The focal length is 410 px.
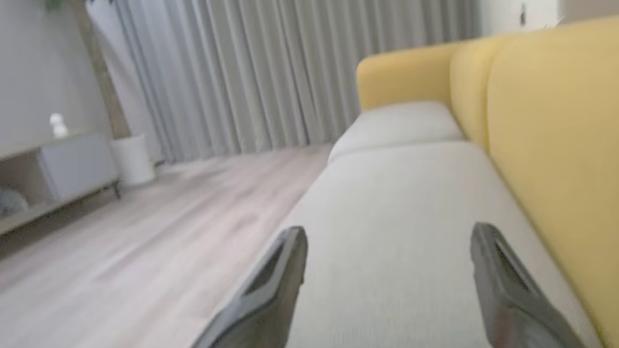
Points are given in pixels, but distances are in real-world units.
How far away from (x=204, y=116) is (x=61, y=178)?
1435 millimetres

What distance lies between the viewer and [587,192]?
1.623ft

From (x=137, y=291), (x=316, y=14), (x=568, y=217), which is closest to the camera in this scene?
(x=568, y=217)

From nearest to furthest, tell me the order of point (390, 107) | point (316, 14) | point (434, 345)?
point (434, 345), point (390, 107), point (316, 14)

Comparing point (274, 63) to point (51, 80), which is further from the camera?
point (274, 63)

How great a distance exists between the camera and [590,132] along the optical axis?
0.484 m

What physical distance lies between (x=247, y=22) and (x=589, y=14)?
2.798 meters

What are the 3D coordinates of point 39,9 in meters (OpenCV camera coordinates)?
(-1.740, -1.067, 3.048)

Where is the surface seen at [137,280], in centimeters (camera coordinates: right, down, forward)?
(-64.7, 41.0, 166.8)

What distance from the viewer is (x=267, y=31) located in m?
3.483

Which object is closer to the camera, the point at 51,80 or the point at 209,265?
the point at 209,265

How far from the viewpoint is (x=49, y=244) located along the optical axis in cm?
233.6

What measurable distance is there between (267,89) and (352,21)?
2.930ft

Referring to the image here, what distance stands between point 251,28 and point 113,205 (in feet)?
5.597

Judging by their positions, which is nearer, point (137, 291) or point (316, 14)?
point (137, 291)

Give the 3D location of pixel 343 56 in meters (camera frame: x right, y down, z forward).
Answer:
(0.283, -0.947, 3.381)

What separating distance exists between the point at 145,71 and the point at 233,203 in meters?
2.006

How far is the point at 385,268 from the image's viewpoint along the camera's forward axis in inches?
23.99

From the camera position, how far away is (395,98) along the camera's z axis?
255.1 cm

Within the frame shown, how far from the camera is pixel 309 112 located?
11.720 feet

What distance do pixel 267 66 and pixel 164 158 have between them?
4.243 feet

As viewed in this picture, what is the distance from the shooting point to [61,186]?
8.388 ft

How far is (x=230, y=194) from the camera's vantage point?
8.441 ft
